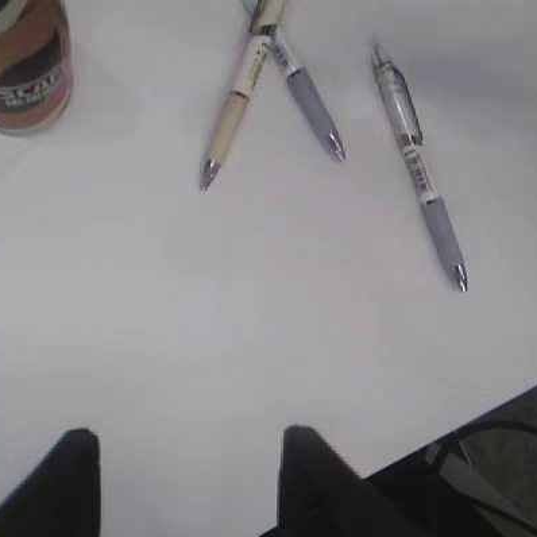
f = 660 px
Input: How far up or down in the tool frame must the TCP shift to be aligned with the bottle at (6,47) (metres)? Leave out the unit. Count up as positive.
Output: 0.072
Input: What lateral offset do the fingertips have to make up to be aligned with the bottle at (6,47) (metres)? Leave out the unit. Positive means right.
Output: -0.074
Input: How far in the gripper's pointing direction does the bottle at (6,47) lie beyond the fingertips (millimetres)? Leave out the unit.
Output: 190
